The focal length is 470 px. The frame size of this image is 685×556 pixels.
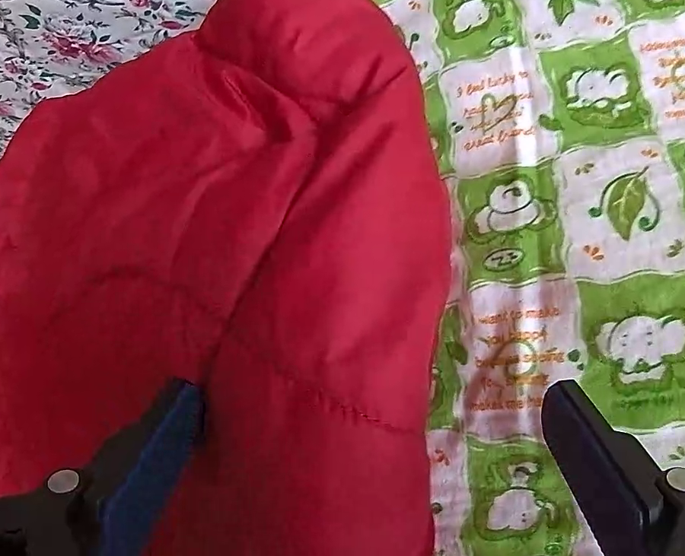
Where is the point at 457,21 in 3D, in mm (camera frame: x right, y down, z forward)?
(47, -107, 171)

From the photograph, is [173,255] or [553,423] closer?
[553,423]

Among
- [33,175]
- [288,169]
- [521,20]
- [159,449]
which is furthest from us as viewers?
[33,175]

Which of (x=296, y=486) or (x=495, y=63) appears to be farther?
(x=495, y=63)

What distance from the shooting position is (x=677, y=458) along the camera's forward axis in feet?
0.309

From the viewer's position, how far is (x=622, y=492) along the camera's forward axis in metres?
0.067

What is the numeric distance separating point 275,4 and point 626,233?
0.140 metres

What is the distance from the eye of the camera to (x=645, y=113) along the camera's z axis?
0.132m

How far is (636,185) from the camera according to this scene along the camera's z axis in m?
0.126

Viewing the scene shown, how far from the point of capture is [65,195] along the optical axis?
0.171 meters

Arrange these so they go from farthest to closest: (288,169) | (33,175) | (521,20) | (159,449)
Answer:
(33,175) > (521,20) > (288,169) > (159,449)

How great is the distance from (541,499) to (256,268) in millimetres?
105

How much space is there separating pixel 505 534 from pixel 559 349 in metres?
0.060

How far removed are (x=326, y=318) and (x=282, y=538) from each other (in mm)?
52

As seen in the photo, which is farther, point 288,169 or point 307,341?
point 288,169

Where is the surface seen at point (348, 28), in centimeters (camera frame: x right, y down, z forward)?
(0.1, -8.4, 14.3)

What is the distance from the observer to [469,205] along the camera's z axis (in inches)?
6.39

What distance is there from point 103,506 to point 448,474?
108 millimetres

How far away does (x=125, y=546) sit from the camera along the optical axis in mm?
70

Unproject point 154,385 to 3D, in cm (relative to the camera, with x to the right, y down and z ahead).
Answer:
(-5.5, 3.2, 12.7)

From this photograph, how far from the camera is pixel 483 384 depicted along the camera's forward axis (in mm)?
142

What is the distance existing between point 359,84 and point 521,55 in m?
0.072

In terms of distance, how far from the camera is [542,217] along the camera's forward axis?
5.64 inches
